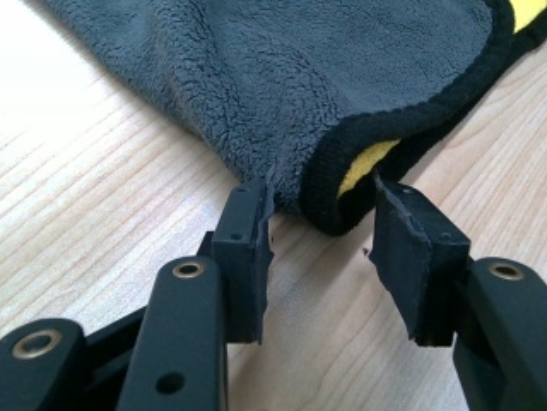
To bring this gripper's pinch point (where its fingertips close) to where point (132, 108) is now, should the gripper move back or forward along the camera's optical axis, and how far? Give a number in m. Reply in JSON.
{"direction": "forward", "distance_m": 0.029}

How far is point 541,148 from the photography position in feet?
0.461

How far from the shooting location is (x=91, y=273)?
0.111 metres

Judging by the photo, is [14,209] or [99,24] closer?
[14,209]

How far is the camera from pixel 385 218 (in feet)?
0.297

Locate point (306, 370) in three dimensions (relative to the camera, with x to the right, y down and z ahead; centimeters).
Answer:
(0.9, 4.5, 10.0)

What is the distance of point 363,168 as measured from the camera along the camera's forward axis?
0.350 feet

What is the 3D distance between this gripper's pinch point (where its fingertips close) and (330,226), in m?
0.005

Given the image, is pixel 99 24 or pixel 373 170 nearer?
pixel 373 170

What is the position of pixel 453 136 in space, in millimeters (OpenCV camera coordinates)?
(70, -27, 141)

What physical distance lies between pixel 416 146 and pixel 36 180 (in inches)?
5.18

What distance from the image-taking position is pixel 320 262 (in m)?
0.115

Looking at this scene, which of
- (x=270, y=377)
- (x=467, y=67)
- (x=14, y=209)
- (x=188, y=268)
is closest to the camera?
(x=188, y=268)

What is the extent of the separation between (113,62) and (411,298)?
0.136 m

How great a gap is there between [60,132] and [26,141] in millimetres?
11

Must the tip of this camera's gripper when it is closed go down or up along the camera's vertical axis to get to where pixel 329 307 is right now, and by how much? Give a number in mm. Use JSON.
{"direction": "down", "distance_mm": 22}

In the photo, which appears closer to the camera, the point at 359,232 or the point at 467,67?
the point at 359,232

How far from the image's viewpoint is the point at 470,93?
142 mm

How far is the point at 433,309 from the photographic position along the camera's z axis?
73 millimetres

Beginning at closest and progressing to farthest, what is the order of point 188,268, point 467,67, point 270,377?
point 188,268 < point 270,377 < point 467,67

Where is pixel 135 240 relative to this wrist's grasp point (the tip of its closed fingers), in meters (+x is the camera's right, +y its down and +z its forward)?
(-0.056, 0.003, 0.004)

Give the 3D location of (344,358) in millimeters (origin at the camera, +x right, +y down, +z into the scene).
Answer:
(20, 43, 102)

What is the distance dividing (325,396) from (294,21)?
0.470 ft

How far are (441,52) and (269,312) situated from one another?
0.128 metres

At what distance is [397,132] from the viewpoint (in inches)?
4.06

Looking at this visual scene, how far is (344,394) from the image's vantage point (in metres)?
0.098

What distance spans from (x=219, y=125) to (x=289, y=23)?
0.256 feet
